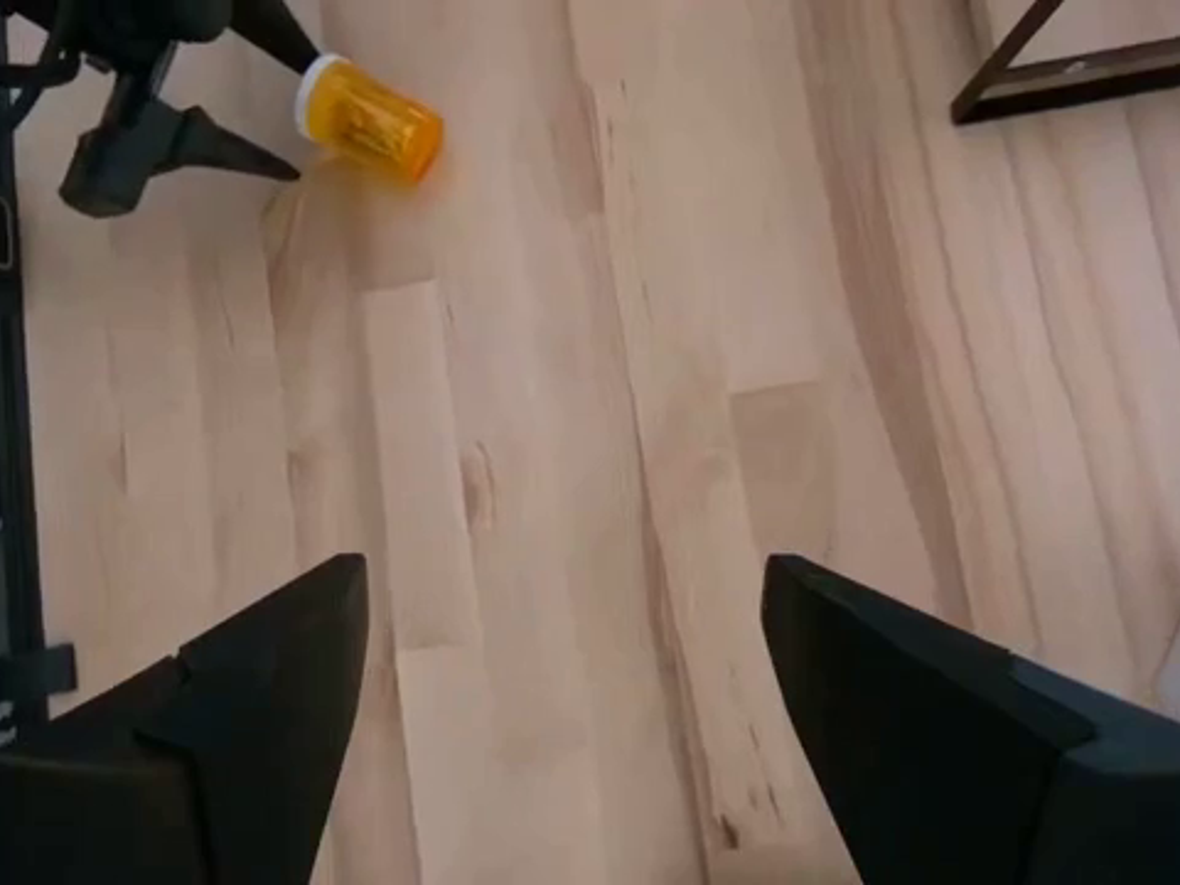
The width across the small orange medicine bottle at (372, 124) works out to thirty-eight millimetres.
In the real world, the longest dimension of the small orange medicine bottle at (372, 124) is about seventy-four millimetres.
